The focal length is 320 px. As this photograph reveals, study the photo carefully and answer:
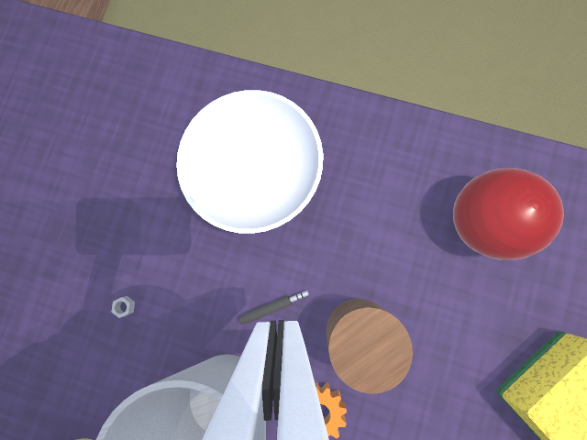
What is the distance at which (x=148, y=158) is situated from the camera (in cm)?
24.9

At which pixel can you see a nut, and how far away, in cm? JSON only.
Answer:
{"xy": [118, 310], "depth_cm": 23.2}

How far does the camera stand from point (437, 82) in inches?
44.65

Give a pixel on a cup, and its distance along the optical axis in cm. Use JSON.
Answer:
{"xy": [173, 404], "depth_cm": 20.2}

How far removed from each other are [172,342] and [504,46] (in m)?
1.421

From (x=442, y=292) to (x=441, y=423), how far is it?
0.279 feet

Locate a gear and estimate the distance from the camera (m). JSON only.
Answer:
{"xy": [334, 409], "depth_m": 0.208}

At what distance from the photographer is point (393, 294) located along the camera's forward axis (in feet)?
0.735

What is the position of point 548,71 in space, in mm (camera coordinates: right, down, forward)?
(891, -520, 1113)

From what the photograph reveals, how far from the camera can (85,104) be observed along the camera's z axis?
258 millimetres

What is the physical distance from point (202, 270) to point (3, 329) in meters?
0.157

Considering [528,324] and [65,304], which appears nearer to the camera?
[528,324]

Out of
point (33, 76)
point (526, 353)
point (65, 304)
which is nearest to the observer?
point (526, 353)

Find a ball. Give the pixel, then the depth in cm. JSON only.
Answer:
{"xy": [508, 214], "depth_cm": 17.4}

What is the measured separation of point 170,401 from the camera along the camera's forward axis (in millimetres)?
196

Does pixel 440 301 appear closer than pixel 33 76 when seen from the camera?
Yes

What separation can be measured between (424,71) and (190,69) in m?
1.120

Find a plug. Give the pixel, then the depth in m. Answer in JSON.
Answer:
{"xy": [271, 308], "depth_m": 0.221}

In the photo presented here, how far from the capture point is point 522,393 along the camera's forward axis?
19.3cm

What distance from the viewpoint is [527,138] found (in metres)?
0.232

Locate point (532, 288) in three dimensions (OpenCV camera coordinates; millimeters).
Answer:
(164, 47, 219)

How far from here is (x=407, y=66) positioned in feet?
3.769

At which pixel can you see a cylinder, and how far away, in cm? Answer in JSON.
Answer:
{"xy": [368, 346], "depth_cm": 18.0}
